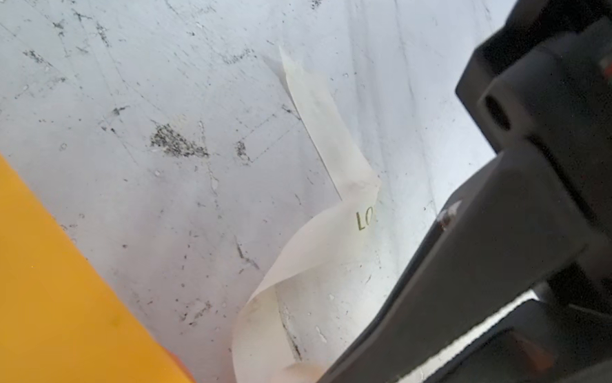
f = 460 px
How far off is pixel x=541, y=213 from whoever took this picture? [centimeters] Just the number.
7.8
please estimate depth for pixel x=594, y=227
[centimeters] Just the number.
7.8
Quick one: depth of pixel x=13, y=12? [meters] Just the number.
0.257
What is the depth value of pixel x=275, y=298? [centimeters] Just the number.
22.1
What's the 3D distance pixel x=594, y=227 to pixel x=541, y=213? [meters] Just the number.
0.010
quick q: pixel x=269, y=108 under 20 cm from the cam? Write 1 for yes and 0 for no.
0
